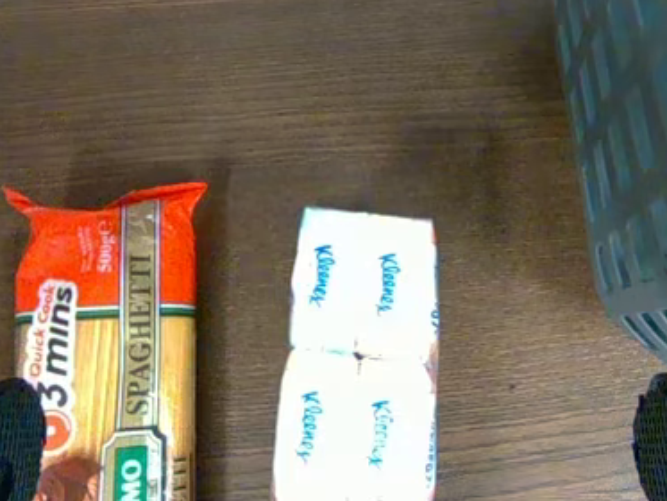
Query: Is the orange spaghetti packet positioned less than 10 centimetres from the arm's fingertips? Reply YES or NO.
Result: NO
